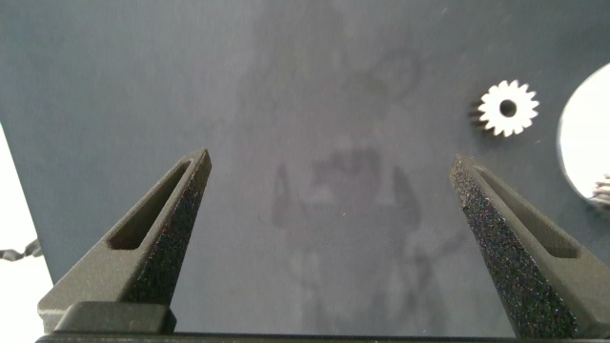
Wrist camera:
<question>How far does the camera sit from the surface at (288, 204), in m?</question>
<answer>0.297 m</answer>
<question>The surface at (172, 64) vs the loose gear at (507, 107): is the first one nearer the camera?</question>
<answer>Nope</answer>
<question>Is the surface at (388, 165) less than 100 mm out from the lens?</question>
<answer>Nope</answer>
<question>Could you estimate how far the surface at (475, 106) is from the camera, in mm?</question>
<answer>269 mm</answer>
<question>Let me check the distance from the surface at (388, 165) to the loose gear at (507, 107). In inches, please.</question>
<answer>4.2 in</answer>
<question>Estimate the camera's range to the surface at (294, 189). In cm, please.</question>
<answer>29.5 cm</answer>
